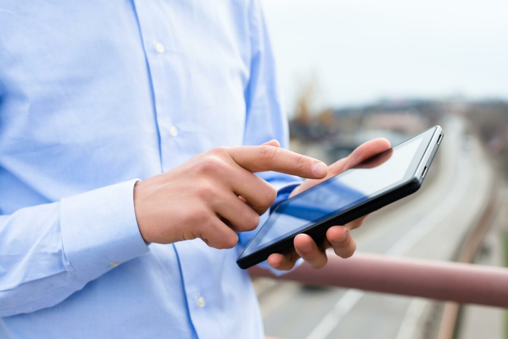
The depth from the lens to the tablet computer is 41 cm.
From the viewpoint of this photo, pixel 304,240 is 40 cm away.
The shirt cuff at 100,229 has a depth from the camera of 40 cm.
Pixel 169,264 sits 45 cm from the camera.
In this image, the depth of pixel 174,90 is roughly 47 cm.
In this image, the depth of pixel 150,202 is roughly 39 cm.
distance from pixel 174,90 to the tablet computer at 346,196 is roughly 19 cm
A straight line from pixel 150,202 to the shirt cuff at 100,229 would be 5 cm long.
